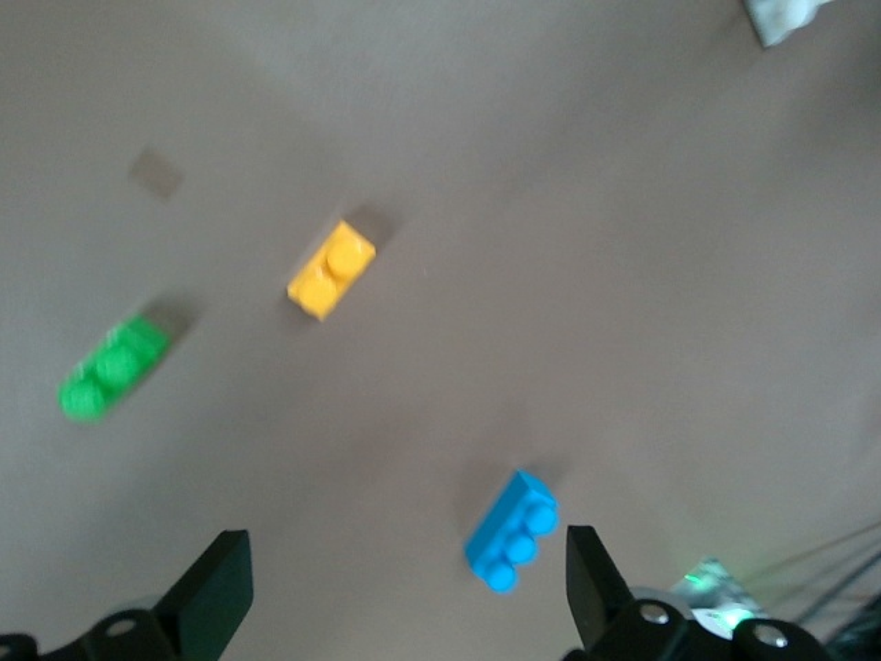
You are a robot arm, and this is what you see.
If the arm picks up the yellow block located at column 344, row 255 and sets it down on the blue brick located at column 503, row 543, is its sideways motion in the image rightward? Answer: yes
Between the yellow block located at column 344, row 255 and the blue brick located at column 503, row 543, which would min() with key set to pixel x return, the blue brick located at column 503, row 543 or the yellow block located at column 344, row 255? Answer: the yellow block
